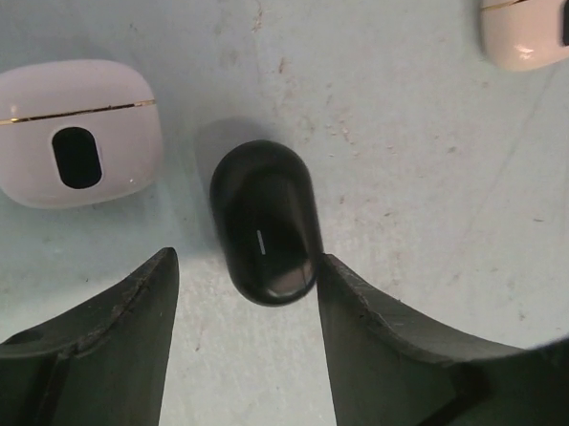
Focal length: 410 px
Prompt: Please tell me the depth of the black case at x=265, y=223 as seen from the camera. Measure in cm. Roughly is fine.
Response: 15 cm

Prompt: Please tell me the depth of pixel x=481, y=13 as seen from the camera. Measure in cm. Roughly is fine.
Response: 18 cm

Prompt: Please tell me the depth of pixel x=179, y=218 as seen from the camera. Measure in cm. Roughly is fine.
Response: 16 cm

